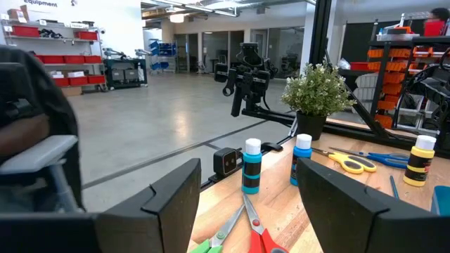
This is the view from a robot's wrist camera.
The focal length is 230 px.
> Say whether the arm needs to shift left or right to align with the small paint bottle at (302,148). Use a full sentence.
To grasp the small paint bottle at (302,148), the jaws have to slide right.
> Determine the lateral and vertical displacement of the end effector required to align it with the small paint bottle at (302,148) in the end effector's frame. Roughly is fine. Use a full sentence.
It's 13 cm right and 13 cm down in the gripper's frame.
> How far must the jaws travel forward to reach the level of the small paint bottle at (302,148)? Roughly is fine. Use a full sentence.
The axial distance from the jaws to the small paint bottle at (302,148) is 29 cm.
